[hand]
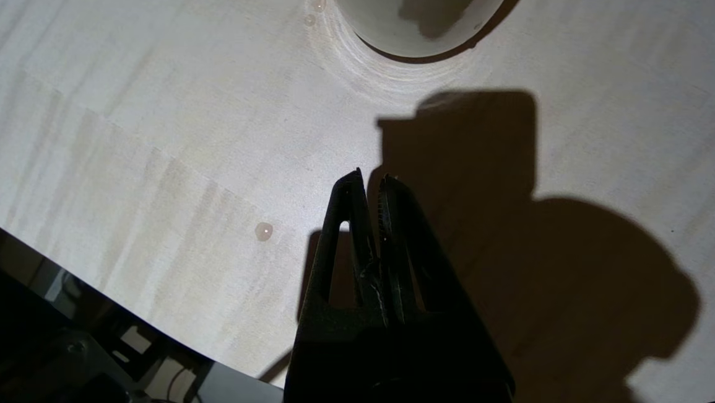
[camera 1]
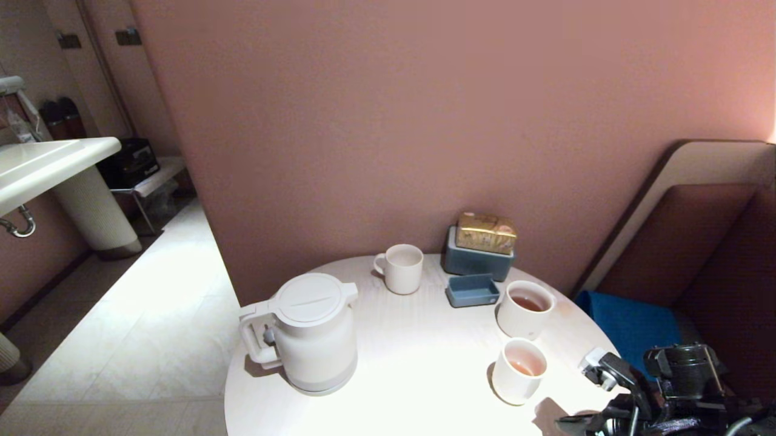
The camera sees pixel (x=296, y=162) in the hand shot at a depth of 17.6 cm.
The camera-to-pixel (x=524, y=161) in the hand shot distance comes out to 16.8 cm.
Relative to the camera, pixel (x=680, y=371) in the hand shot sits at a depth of 16.2 cm.
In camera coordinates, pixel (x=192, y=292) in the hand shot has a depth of 18.7 cm.
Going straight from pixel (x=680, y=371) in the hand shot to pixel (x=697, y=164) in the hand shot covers 8.1 cm.
